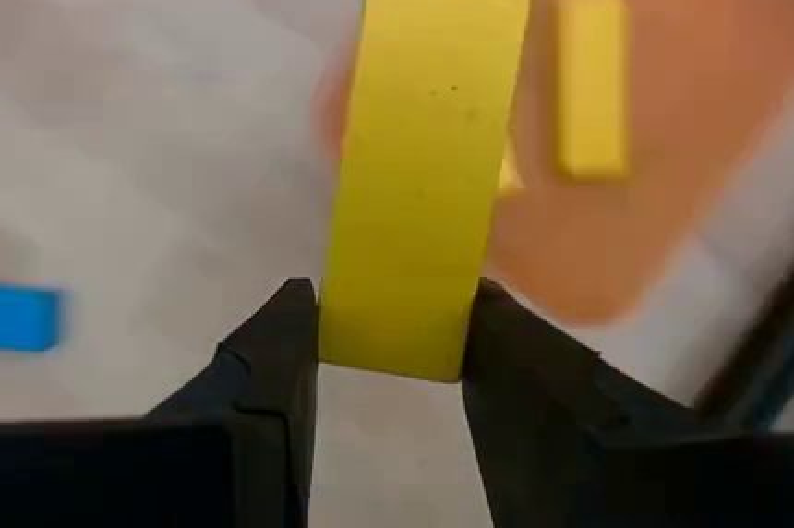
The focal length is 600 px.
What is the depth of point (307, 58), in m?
0.254
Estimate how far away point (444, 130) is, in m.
0.094
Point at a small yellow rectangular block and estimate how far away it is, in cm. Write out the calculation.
Pixel: (591, 10)
Edge pixels: (560, 81), (625, 81)
Apparent size = 625 - 560 = 65 px
Physical size: about 2.6 cm
Distance = focal length * physical size / apparent size = 600 * 2.6 / 65 = 24.0 cm
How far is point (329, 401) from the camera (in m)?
0.264
